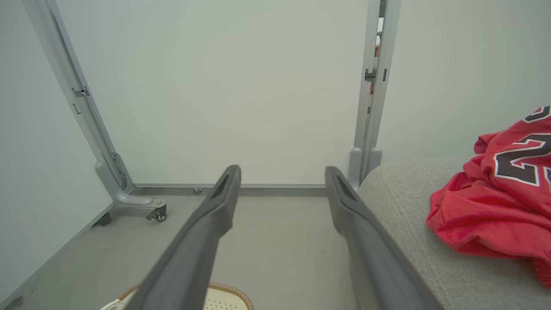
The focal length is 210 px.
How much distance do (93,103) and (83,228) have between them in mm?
427

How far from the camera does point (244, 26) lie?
0.582m

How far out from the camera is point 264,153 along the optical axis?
0.761 m

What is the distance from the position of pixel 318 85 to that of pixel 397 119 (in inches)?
10.66

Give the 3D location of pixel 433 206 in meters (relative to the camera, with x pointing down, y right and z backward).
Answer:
(0.075, 0.225, -0.294)

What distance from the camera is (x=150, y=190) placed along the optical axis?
910 mm

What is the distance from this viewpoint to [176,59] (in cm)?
63.8

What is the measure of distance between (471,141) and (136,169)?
3.997 feet

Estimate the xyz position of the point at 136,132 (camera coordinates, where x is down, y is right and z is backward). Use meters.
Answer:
(-0.080, -0.515, -0.767)

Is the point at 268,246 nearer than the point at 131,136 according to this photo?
Yes

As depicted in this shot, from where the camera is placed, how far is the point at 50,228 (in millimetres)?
560

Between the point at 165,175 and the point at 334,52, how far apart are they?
30.09 inches

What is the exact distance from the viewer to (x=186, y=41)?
0.612 metres

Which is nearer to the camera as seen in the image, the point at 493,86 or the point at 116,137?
the point at 493,86

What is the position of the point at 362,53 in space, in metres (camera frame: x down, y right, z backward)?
(-0.284, 0.244, -0.587)

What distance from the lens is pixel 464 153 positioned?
0.674 meters

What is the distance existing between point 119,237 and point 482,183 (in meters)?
0.971

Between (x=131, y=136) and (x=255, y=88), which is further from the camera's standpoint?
(x=131, y=136)

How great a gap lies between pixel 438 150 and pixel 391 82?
0.289 meters

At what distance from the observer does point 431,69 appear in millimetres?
577

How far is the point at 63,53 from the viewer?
0.620 metres
